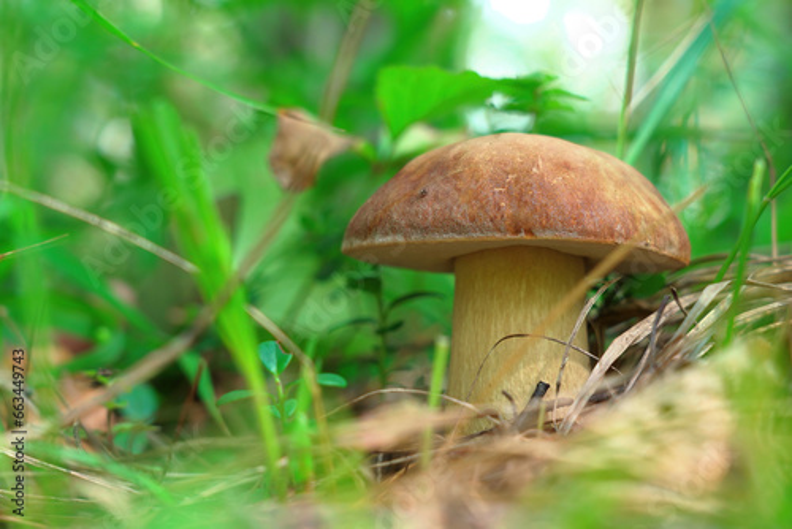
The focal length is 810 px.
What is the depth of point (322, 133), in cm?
30.5
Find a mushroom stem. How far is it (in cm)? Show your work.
Position in the image: (507, 312)
Edges: (485, 426), (529, 247)
Span in the image = sqrt((529 - 485)^2 + (426 - 247)^2) = 184 px
Actual span: about 5.8 cm
Distance = focal length * actual span / span in the image = 810 * 5.8 / 184 = 25.5 cm
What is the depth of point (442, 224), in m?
0.223
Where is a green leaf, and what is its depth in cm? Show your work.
Position in the image: (456, 94)
Edges: (377, 95), (578, 97)
Span in the image = sqrt((578 - 377)^2 + (97 - 95)^2) = 201 px
Actual span: about 7.2 cm
Distance = focal length * actual span / span in the image = 810 * 7.2 / 201 = 29.0 cm
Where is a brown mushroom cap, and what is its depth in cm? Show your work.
Position in the image: (517, 206)
Edges: (361, 206), (675, 216)
Span in the image = sqrt((675 - 361)^2 + (216 - 206)^2) = 314 px
Actual span: about 8.8 cm
Distance = focal length * actual span / span in the image = 810 * 8.8 / 314 = 22.7 cm
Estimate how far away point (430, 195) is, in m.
0.228
